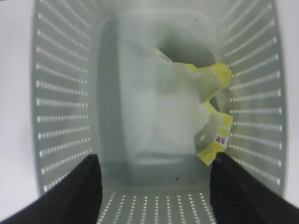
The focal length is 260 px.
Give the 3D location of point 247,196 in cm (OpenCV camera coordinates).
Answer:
(3.0, 2.6, 8.2)

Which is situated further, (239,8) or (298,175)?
(298,175)

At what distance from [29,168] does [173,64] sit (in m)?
0.17

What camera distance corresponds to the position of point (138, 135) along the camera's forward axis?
245 millimetres

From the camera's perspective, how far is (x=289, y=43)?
0.24 meters

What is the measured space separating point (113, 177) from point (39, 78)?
0.11 m

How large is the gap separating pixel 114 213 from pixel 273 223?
6.65 inches

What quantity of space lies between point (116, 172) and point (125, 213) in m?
0.04

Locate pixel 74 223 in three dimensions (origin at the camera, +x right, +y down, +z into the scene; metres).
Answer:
(-0.024, 0.036, 0.087)

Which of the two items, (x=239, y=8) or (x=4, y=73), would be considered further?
(x=4, y=73)

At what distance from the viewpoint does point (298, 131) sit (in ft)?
0.78

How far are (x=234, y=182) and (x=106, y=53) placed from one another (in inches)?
7.39

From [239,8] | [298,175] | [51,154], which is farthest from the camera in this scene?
[298,175]

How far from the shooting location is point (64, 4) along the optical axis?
20.4 centimetres

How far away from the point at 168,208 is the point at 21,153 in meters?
0.15

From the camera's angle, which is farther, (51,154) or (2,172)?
(2,172)

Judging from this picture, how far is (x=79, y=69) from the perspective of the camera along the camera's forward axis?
23.3 centimetres

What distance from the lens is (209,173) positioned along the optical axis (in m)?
0.24

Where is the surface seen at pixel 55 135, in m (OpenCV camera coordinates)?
(-0.069, 0.017, 0.197)

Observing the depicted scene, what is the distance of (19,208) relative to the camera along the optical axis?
0.25 meters

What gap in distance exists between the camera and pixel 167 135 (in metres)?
0.24

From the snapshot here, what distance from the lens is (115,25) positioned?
0.802ft

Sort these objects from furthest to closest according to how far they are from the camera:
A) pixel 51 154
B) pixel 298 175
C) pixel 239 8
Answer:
pixel 298 175, pixel 239 8, pixel 51 154
